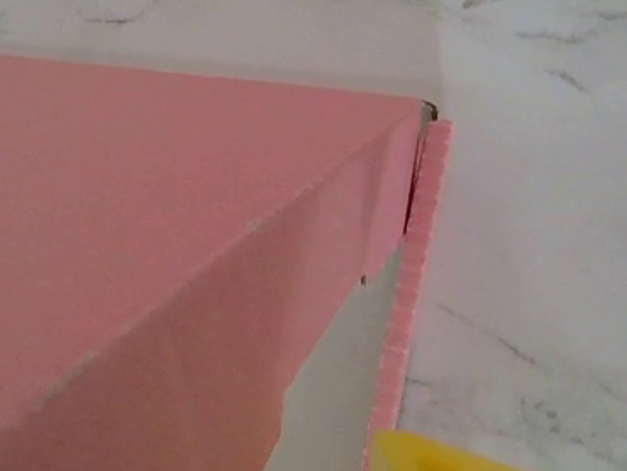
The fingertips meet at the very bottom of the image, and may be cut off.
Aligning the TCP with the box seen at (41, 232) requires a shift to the left.
